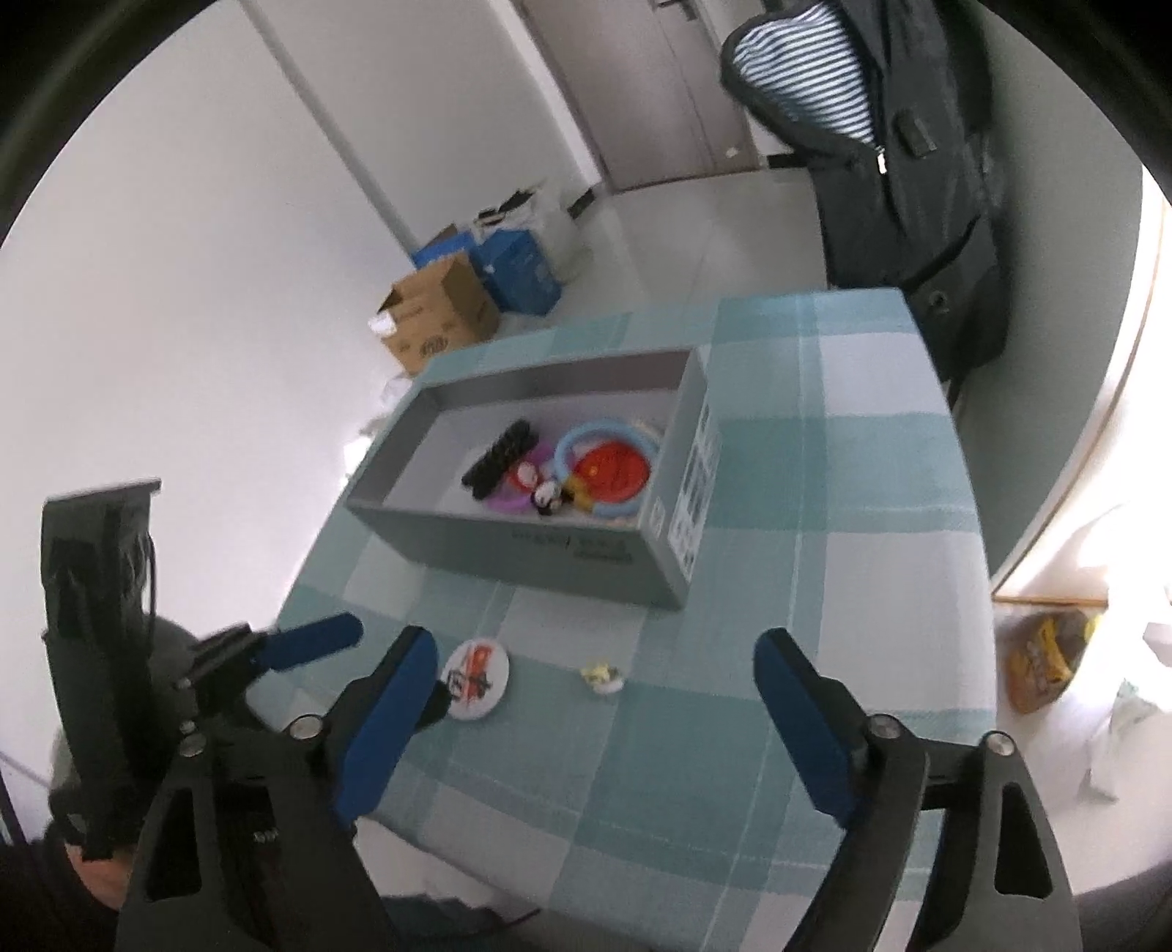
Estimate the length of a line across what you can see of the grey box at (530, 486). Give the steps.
Real span: about 11.3 cm
Endpoints: (514, 583), (551, 362)
Span in the image = sqrt((551 - 514)^2 + (583 - 362)^2) = 224 px
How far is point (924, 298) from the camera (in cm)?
25.1
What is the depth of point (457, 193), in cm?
125.0
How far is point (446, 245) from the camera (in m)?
1.059
